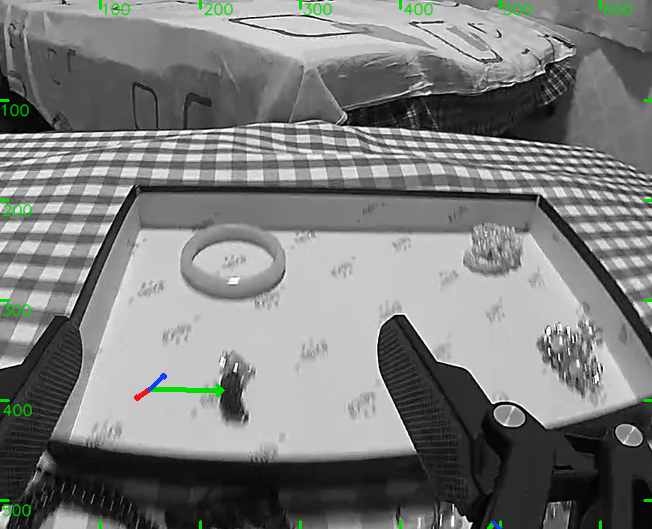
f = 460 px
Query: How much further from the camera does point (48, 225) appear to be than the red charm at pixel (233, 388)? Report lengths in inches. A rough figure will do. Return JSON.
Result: {"estimate_in": 4}
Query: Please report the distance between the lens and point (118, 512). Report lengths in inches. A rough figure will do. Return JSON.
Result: {"estimate_in": 6}
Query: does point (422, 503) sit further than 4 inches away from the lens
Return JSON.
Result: {"estimate": true}
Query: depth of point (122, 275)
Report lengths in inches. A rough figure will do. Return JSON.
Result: {"estimate_in": 11}
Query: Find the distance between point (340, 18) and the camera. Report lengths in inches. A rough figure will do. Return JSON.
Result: {"estimate_in": 35}
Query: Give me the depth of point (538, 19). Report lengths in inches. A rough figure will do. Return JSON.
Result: {"estimate_in": 56}
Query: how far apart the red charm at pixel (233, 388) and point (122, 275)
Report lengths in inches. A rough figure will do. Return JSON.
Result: {"estimate_in": 5}
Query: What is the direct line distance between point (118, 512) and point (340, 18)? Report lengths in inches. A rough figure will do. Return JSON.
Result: {"estimate_in": 38}
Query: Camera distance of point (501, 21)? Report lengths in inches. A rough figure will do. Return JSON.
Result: {"estimate_in": 55}
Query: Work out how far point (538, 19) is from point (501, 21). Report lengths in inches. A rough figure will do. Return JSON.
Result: {"estimate_in": 7}
